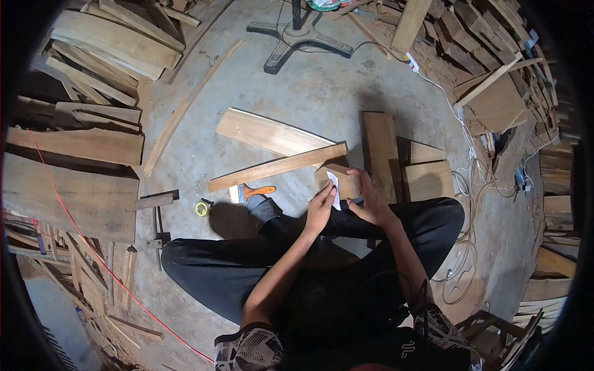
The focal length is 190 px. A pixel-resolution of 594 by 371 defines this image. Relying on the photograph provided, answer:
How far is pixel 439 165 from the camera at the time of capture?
2.155 feet

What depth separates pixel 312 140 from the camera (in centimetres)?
73.6

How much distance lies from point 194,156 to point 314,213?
60.0cm

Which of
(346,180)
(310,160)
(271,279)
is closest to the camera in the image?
(271,279)

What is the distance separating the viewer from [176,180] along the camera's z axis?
29.57 inches

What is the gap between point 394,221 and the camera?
0.389 meters

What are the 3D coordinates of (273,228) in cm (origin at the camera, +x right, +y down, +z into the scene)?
(-7.5, 13.5, 64.6)

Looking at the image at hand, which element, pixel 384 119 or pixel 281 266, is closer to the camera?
pixel 281 266

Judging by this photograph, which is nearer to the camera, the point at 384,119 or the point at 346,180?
the point at 346,180

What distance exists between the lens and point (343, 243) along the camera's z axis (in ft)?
2.388

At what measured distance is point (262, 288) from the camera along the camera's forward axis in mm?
370

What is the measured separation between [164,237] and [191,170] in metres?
0.334

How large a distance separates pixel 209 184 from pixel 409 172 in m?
0.819

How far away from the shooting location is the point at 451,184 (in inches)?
25.74

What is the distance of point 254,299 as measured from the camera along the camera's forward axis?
35.0 centimetres

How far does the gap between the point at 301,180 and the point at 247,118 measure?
0.342 metres

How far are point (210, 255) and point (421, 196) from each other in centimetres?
78.5

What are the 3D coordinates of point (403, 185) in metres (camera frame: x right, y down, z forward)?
(0.454, -0.018, 0.710)

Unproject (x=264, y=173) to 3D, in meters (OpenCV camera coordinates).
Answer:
(-0.113, -0.060, 0.713)

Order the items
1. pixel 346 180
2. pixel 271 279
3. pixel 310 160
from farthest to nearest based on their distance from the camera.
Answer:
pixel 310 160, pixel 346 180, pixel 271 279

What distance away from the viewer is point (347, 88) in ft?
2.593

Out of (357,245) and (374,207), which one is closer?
(374,207)

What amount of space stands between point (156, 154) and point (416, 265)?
1.078m
